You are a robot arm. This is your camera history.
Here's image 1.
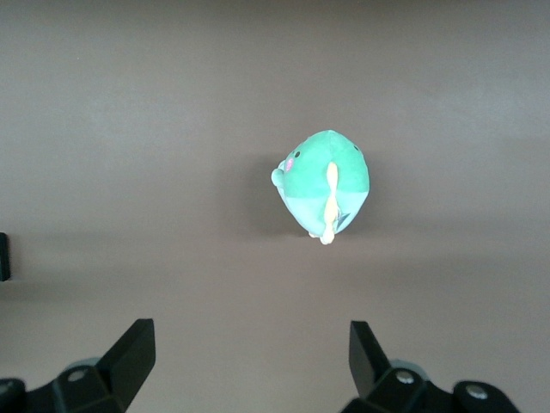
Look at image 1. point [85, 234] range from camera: 56.6cm.
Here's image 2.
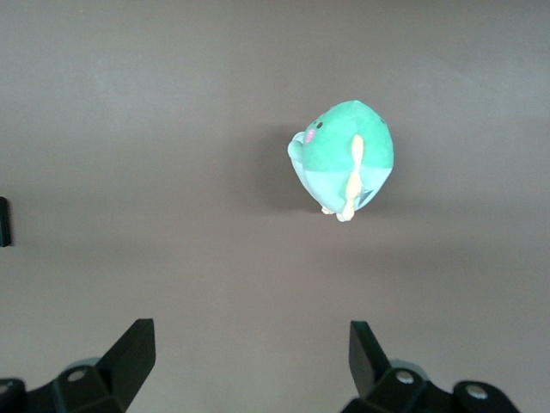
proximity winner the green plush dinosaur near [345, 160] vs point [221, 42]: The green plush dinosaur near [345, 160].
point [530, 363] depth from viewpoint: 59.0cm.
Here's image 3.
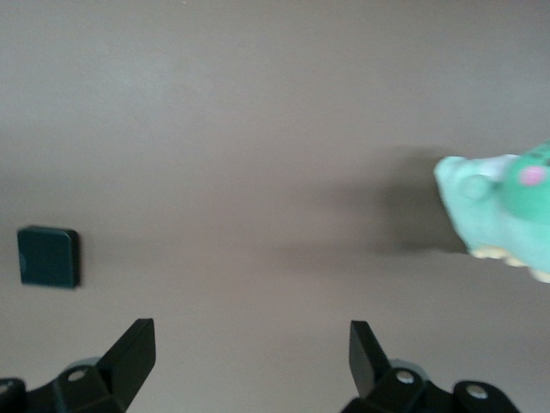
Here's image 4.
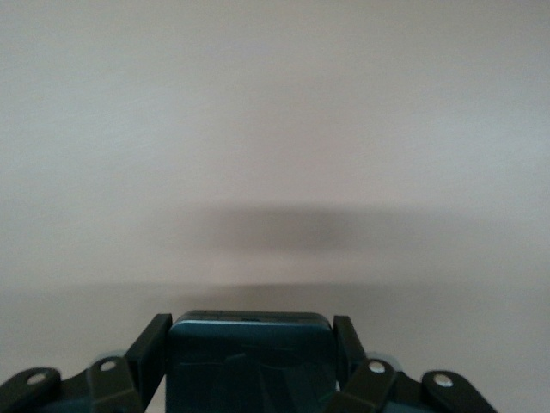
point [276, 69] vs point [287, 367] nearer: Point [287, 367].
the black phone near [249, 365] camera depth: 14.0cm.
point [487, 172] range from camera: 24.7cm.
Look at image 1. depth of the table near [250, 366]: 59.3cm.
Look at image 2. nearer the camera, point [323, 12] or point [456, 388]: Point [456, 388].
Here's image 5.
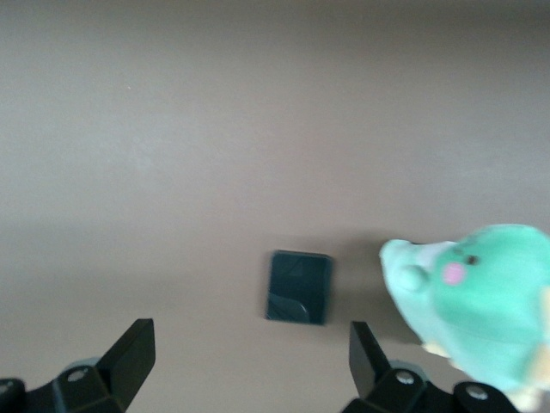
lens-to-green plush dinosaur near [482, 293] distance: 23.2cm.
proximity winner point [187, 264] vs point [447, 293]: Point [447, 293].
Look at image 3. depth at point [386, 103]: 40.2cm.
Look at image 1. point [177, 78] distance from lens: 52.6cm.
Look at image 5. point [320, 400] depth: 41.2cm.
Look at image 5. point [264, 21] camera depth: 39.2cm.
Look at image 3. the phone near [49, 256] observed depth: 44.3cm.
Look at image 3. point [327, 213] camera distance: 43.4cm.
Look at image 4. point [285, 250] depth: 23.4cm.
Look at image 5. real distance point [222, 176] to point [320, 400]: 30.3cm.
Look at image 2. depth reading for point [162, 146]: 52.4cm.
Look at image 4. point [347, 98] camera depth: 22.9cm.
